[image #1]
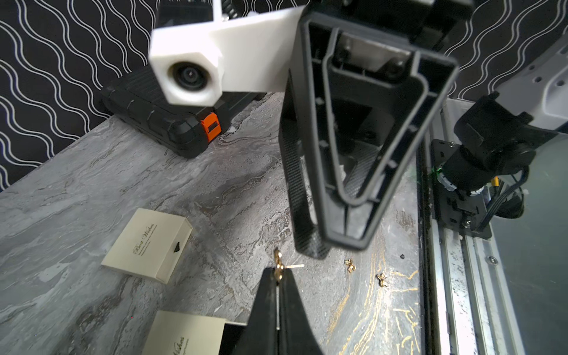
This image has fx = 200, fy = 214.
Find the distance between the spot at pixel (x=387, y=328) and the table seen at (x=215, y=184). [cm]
32.7 centimeters

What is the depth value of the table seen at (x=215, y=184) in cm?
37.4 centimeters

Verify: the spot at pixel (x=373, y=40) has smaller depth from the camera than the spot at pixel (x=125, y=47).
yes

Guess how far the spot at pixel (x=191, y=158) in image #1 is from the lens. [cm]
40.5 centimeters

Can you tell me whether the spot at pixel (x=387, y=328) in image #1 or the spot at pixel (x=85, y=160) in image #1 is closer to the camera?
the spot at pixel (x=387, y=328) in image #1

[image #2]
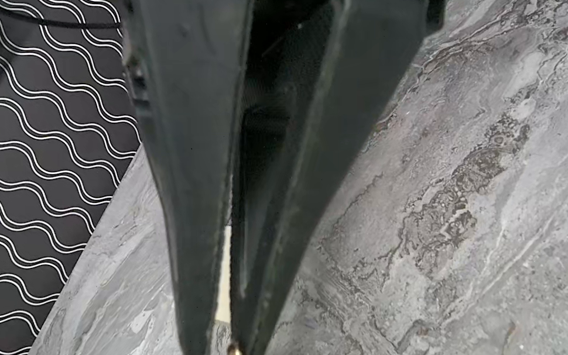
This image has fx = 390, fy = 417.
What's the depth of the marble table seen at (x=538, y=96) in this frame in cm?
29.7 centimeters

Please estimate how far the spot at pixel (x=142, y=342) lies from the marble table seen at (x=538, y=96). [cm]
40.7 centimeters

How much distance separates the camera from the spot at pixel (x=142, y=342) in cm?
40.3 centimeters

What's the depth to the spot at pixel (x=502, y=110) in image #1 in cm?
25.2 centimeters

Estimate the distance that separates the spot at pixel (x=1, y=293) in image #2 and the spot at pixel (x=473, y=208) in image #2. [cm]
60.3 centimeters

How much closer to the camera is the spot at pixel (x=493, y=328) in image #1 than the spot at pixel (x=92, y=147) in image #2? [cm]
36.0 centimeters

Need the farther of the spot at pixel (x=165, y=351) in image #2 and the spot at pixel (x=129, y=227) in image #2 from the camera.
the spot at pixel (x=129, y=227) in image #2

